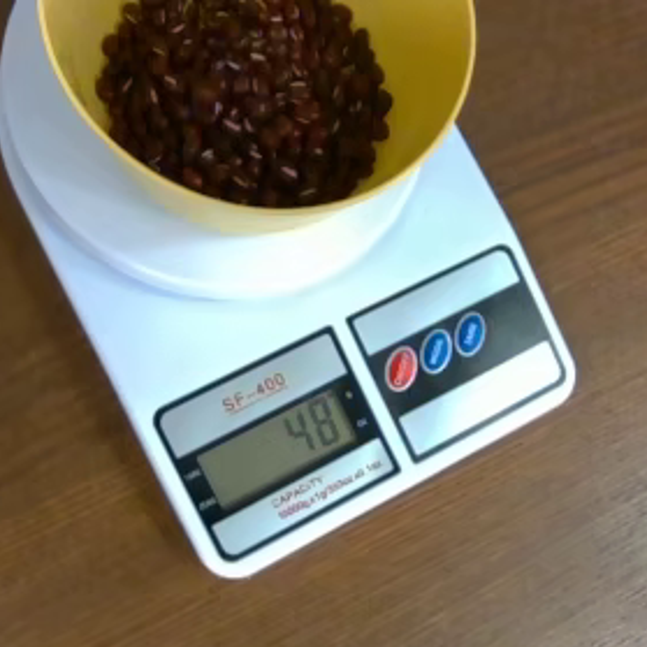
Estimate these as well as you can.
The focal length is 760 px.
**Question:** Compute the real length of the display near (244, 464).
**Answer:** around 0.051 m

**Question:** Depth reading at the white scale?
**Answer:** around 0.257 m

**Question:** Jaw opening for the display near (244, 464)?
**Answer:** around 0.019 m

